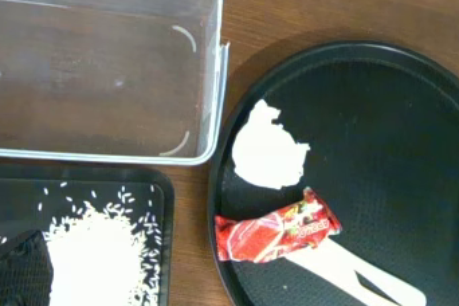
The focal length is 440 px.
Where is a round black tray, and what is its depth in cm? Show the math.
Pixel: (412, 168)
Edges: (350, 249), (424, 58)
Size in the image = √((424 − 350)² + (249 − 58)²) = 205 px
Actual size ≈ 23.9 cm
Depth = focal length × actual size / size in the image = 440 × 23.9 / 205 = 51.3 cm
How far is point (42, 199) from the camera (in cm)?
41.1
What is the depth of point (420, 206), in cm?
49.1
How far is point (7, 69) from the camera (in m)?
0.440
